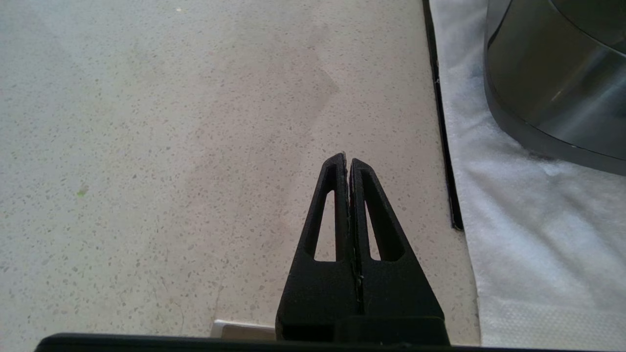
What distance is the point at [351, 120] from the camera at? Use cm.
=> 37.4 centimetres.
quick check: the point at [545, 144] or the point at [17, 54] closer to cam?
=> The point at [545, 144].
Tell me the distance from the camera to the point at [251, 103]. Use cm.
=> 38.1 centimetres.
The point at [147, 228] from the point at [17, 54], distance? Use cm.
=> 33.0 centimetres.
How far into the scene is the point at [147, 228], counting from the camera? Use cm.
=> 29.9 centimetres.
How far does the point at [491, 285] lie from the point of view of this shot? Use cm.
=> 28.4 centimetres.
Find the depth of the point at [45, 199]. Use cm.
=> 31.2 centimetres.
